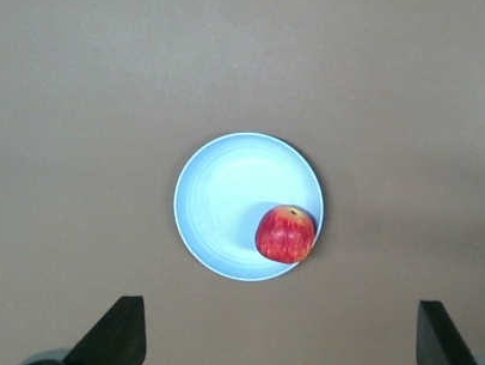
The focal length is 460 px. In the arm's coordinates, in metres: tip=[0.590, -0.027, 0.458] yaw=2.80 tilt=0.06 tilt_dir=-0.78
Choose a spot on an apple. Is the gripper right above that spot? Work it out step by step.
Apple: at (284, 237)
Spot straight below the gripper: (322, 176)
Offset right in the picture ≈ -0.046 m
Offset up in the picture ≈ -0.066 m
Picture right, in the arm's axes = (cos(yaw), sin(yaw)) = (cos(2.80), sin(2.80)) = (-0.942, 0.335)
Picture up, in the arm's axes = (-sin(yaw), cos(yaw)) = (-0.335, -0.942)
Move = offset right * picture right + offset up * picture up = -0.046 * (-0.942, 0.335) + (-0.066) * (-0.335, -0.942) = (0.065, 0.047) m
Goal = tip + move = (0.590, -0.027) + (0.065, 0.047) = (0.655, 0.020) m
Distance to move = sqrt(0.065^2 + 0.047^2) = 0.080 m
Lined up (within 0.02 m)? 0.080 >= 0.02, so no
